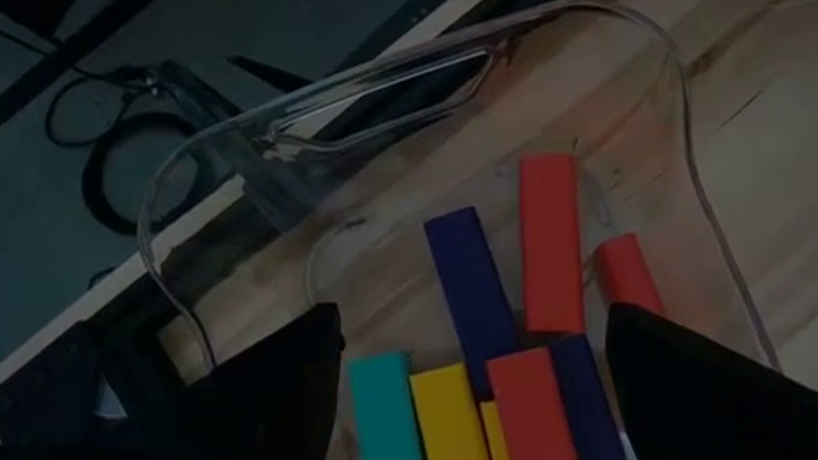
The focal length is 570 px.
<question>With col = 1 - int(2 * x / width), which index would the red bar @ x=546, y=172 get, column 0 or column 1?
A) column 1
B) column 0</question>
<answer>B</answer>
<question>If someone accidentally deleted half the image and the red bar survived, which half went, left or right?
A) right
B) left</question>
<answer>B</answer>
